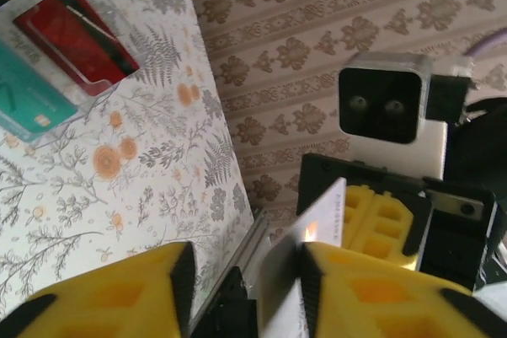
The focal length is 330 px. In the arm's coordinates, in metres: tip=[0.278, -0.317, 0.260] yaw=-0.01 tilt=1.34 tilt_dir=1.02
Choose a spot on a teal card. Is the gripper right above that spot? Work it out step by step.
Teal card: at (14, 86)
Where the gripper would land: (246, 256)
Gap right in the picture ≈ 0.011 m (measured in the arm's xy plane; from this camera angle, the point appears left of the landing spot)
Gap up in the picture ≈ 0.145 m
Picture right, in the arm's axes = (cos(yaw), sin(yaw)) = (cos(-0.01), sin(-0.01)) = (1.000, -0.010)
Picture up, in the arm's axes = (-sin(yaw), cos(yaw)) = (0.010, 1.000)
Move = gap right × picture right + gap up × picture up = 0.011 × (1.000, -0.010) + 0.145 × (0.010, 1.000) = (0.012, 0.145) m
Goal = tip + move = (0.278, -0.317) + (0.012, 0.145) = (0.290, -0.172) m
Distance to move = √(0.012² + 0.145²) = 0.145 m
Lined up (within 0.02 m)? 0.145 ≥ 0.02, so no
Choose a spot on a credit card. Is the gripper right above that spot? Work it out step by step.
Credit card: at (309, 233)
Where the gripper would land: (246, 256)
Gap right in the picture ≈ 0.005 m
Gap up in the picture ≈ 0.005 m
Picture right, in the arm's axes = (cos(yaw), sin(yaw)) = (cos(-0.01), sin(-0.01)) = (1.000, -0.010)
Picture up, in the arm's axes = (-sin(yaw), cos(yaw)) = (0.010, 1.000)
Move = gap right × picture right + gap up × picture up = 0.005 × (1.000, -0.010) + 0.005 × (0.010, 1.000) = (0.005, 0.005) m
Goal = tip + move = (0.278, -0.317) + (0.005, 0.005) = (0.283, -0.312) m
Distance to move = √(0.005² + 0.005²) = 0.007 m
Lined up (within 0.02 m)? 0.007 < 0.02, so yes
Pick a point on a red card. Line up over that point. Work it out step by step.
Red card: at (73, 39)
Where the gripper would land: (246, 256)
Gap right in the picture ≈ 0.021 m (measured in the arm's xy plane; from this camera angle, the point appears left of the landing spot)
Gap up in the picture ≈ 0.188 m
Picture right, in the arm's axes = (cos(yaw), sin(yaw)) = (cos(-0.01), sin(-0.01)) = (1.000, -0.010)
Picture up, in the arm's axes = (-sin(yaw), cos(yaw)) = (0.010, 1.000)
Move = gap right × picture right + gap up × picture up = 0.021 × (1.000, -0.010) + 0.188 × (0.010, 1.000) = (0.023, 0.188) m
Goal = tip + move = (0.278, -0.317) + (0.023, 0.188) = (0.301, -0.129) m
Distance to move = √(0.023² + 0.188²) = 0.189 m
Lined up already (within 0.02 m)? 0.189 ≥ 0.02, so no
